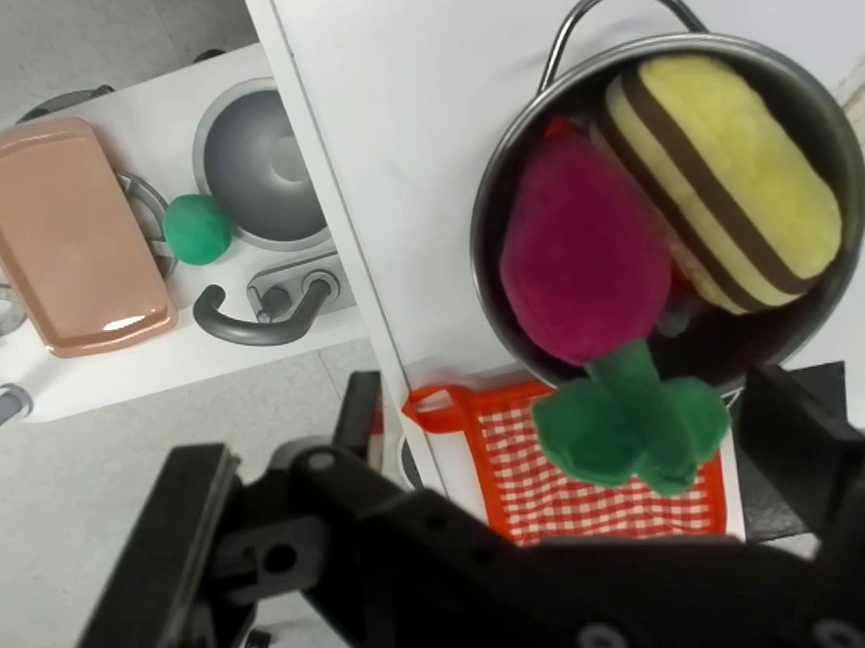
- d(the green ball located at <196, 223>, the steel pot located at <729, 343>): 52cm
- breadth of the green ball: 6cm
- the green ball z distance from camera: 61cm
- the steel pot range from camera: 23cm
